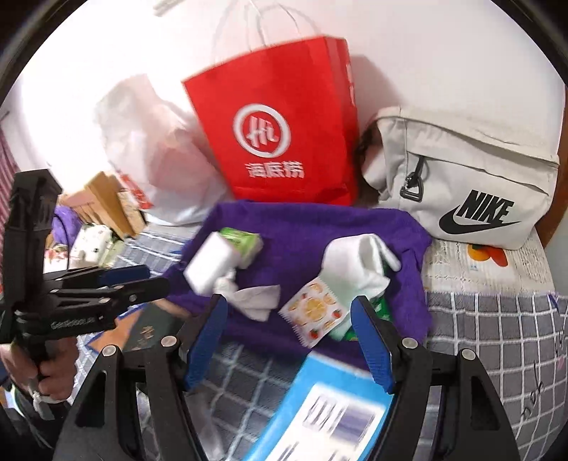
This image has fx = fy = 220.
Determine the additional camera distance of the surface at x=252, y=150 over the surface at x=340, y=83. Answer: The surface at x=252, y=150 is 9.3 cm farther back.
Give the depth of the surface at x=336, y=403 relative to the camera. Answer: I'd estimate 12.7 cm.
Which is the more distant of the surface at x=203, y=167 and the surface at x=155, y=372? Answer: Farther: the surface at x=203, y=167
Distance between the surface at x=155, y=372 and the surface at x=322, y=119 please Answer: Estimated: 28.1 cm.
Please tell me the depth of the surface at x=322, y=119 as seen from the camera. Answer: About 24.4 cm.
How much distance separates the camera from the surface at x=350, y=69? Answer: Roughly 24.7 cm from the viewpoint.
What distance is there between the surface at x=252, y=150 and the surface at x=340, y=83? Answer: Estimated: 16.3 cm.
